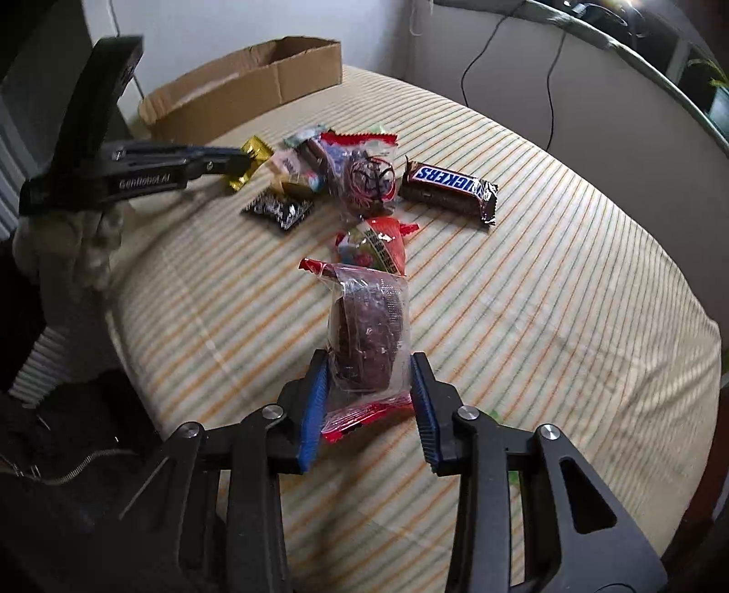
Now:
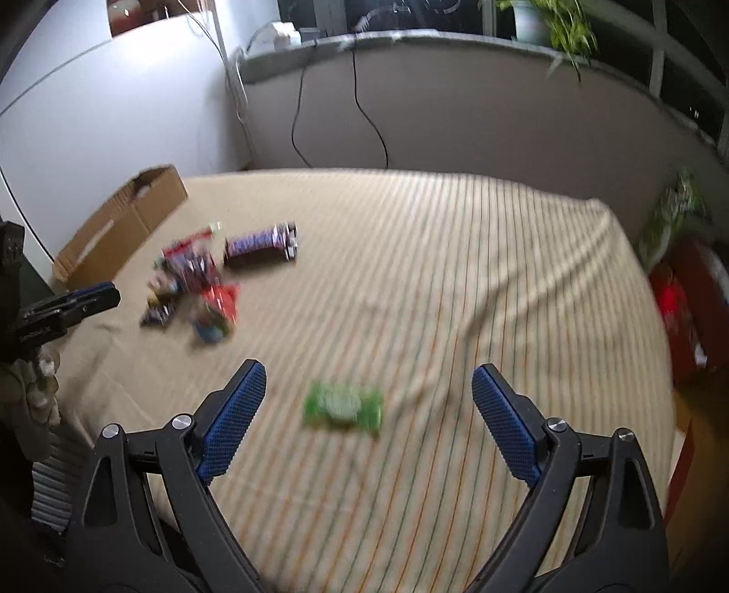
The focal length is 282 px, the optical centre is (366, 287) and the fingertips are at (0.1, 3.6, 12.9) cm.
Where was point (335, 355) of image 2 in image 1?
[517, 381]
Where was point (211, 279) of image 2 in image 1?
[385, 201]
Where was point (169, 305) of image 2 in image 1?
[301, 205]
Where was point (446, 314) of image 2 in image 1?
[612, 381]
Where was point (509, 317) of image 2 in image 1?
[644, 408]
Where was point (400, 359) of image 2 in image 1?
[568, 415]
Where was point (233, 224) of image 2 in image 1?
[408, 141]
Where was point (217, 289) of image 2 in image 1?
[388, 217]
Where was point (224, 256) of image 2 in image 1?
[403, 179]
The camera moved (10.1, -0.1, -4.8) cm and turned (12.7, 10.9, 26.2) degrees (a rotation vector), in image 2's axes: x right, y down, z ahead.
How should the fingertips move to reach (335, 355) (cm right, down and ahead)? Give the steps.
Match in image 1: (517, 381)
Lens distortion: too large to triangulate
Estimated depth ≈ 18.9 cm
Right of the camera = (x − centre x) × depth ÷ focal length = (335 − 366) × 18.9 ÷ 282 = -2.1 cm
Down from the camera = (y − centre y) × depth ÷ focal length = (355 − 287) × 18.9 ÷ 282 = 4.6 cm
Offset = (right, down, depth) − fingertips = (-2.1, 4.6, 18.9) − (0.1, 3.6, 12.9) = (-2.2, 1.0, 6.0) cm
Would the fingertips close on that exact spot? no
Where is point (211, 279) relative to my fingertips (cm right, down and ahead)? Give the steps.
Match in image 1: (385, 201)
Lens distortion: too large to triangulate
Estimated depth ≈ 22.1 cm
Right of the camera ≈ -13.6 cm
Down from the camera ≈ -0.7 cm
Offset = (right, down, depth) − fingertips = (-13.6, -0.7, 22.1) − (0.1, 3.6, 12.9) = (-13.7, -4.3, 9.2) cm
Would the fingertips close on that exact spot? no
